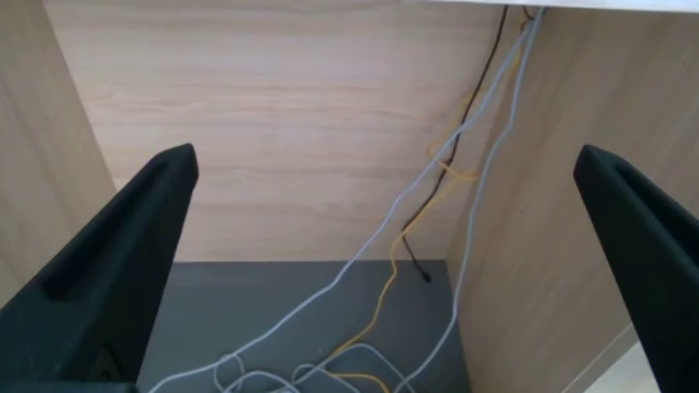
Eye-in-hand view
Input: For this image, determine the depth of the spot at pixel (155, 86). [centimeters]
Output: 82.0 centimeters
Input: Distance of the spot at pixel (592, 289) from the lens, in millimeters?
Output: 631 millimeters
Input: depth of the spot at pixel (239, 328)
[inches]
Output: 43.2 inches
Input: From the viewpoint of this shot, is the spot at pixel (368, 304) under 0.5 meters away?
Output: no
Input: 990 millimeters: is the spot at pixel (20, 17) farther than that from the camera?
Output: no
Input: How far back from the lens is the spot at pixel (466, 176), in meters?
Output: 1.012 meters
